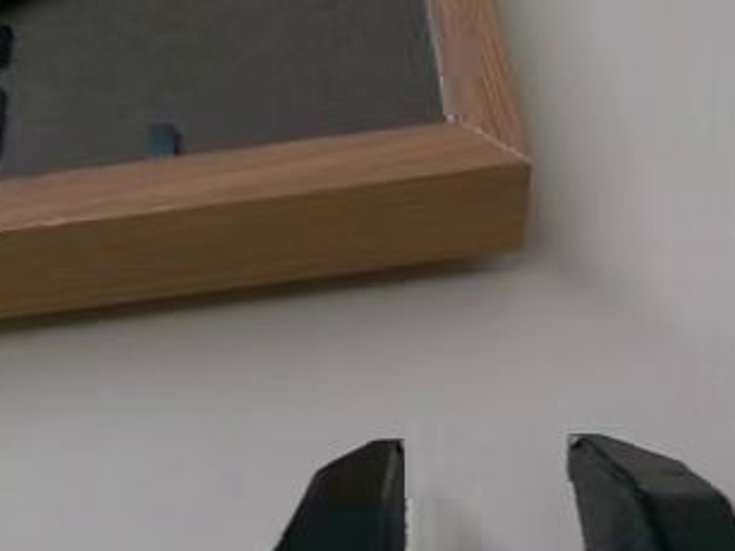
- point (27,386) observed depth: 5.7 inches
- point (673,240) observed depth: 5.9 inches
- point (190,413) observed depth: 5.5 inches
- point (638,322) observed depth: 5.6 inches
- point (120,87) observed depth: 5.9 inches
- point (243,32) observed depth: 6.1 inches
